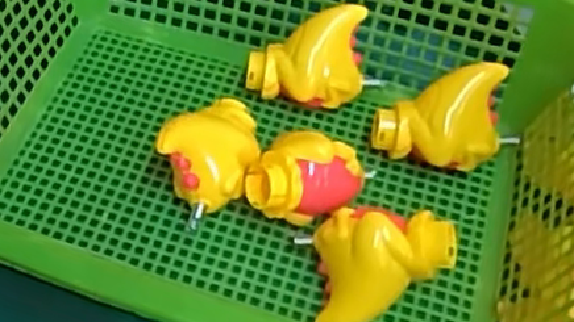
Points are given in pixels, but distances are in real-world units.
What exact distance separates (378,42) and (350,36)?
2.9 centimetres

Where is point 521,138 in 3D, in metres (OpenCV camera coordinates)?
(0.132, -0.014, 0.520)

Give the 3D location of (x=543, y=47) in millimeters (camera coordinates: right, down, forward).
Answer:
(141, -64, 506)

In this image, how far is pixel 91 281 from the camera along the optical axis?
35.4cm

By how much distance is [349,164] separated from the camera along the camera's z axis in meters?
0.472

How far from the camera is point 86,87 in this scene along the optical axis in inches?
21.20

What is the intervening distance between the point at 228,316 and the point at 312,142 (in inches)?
5.29

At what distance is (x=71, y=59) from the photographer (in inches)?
21.28

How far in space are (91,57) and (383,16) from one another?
184 millimetres

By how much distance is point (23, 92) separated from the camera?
51.1 cm

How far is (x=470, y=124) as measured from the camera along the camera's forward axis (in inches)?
19.33

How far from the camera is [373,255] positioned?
438 mm

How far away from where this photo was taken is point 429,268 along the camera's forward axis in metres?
0.442

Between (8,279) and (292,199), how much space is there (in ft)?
0.502

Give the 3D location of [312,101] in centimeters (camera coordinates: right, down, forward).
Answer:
(1.4, -3.5, 51.9)

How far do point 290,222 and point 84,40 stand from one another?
18.6cm

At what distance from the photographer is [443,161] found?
1.643ft

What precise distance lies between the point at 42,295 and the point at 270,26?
8.52 inches
